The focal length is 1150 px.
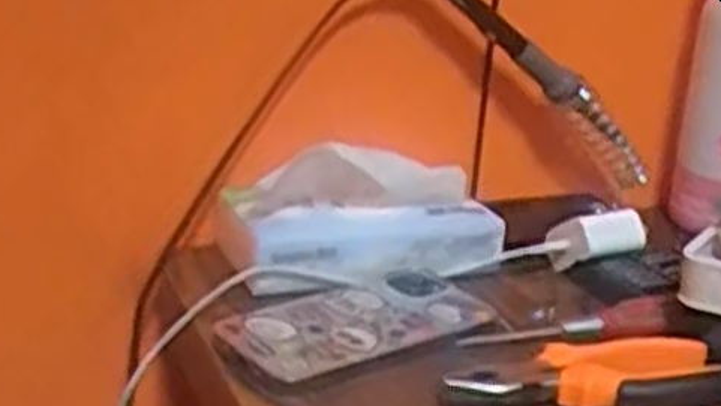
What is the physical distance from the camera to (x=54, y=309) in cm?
68.0

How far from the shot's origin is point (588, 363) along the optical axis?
1.770 feet

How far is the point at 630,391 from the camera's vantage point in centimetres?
52.9

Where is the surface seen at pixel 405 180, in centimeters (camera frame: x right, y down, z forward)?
(2.4, -1.2, 61.9)

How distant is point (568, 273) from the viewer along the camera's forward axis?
0.659 metres

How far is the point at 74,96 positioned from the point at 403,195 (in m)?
0.186

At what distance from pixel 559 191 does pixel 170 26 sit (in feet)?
0.942

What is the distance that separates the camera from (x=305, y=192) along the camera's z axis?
0.602 m

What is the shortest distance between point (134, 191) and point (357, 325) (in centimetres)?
15.7

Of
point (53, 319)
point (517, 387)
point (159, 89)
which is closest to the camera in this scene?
point (517, 387)

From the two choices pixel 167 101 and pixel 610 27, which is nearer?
pixel 167 101

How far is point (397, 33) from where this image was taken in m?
0.643

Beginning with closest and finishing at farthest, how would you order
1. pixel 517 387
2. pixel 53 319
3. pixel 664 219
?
pixel 517 387 < pixel 53 319 < pixel 664 219

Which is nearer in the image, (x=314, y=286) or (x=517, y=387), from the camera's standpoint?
(x=517, y=387)

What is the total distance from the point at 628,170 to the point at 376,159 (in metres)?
0.191

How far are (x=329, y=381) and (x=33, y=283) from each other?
0.209m

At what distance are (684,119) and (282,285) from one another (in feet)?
0.964

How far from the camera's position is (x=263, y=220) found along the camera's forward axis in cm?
60.0

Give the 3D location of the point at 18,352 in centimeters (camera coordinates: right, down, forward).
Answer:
(-20.5, 9.0, 68.6)

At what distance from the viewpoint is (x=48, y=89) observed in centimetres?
51.4

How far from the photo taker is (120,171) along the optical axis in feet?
2.023

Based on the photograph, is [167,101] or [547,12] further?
[547,12]

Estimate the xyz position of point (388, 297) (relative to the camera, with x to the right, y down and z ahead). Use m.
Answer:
(0.015, 0.049, 0.594)
